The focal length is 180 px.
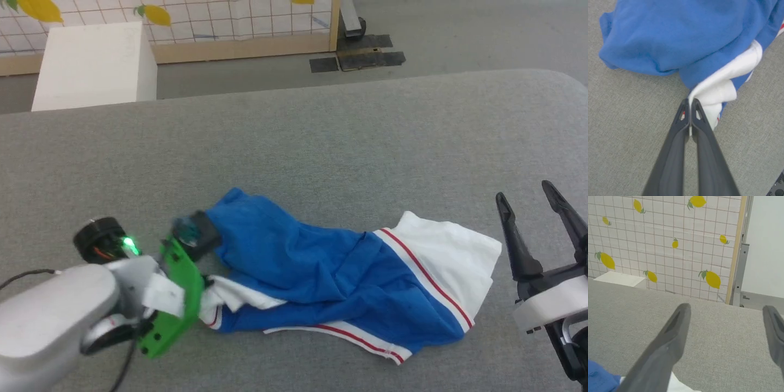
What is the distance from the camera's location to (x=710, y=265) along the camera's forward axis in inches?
35.77

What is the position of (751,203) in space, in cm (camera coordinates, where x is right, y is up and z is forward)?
(31.7, 44.4, 84.7)

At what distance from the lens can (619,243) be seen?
101.7 centimetres

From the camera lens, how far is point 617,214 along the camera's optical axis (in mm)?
945

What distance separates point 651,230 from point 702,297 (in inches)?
16.73

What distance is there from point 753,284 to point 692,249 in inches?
17.43

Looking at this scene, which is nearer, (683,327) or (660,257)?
(683,327)

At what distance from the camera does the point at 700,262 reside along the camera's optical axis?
920 mm

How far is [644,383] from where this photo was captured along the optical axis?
0.237ft

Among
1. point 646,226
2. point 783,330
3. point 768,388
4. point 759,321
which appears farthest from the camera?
point 646,226

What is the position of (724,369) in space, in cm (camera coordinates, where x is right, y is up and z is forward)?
(5.7, -11.2, 26.4)

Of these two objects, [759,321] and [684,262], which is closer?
[759,321]

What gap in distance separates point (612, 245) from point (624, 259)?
0.086 meters

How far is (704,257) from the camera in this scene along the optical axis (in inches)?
35.41

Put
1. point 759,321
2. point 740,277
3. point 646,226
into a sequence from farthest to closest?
point 740,277, point 646,226, point 759,321

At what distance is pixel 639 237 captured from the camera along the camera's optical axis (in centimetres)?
96.4

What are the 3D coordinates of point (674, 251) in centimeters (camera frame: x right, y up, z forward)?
(-5.3, 21.1, 93.9)

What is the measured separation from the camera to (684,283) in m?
1.007

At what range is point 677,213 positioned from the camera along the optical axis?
84.7cm

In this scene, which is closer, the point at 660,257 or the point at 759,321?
the point at 759,321

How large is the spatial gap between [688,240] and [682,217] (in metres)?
0.109

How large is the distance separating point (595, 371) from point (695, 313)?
0.707 ft

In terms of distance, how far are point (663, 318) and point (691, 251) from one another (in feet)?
1.946
